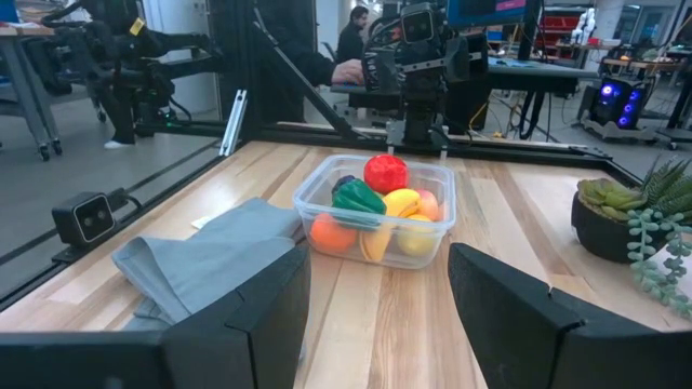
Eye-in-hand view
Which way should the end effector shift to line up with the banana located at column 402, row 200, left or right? right
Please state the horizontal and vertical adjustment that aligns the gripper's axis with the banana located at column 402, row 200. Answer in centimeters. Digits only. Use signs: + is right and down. 5.1, 8.6
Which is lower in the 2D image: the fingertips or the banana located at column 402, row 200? the fingertips
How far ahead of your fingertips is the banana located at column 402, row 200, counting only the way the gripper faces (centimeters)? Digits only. 27.0
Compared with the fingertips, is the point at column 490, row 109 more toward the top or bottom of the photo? top
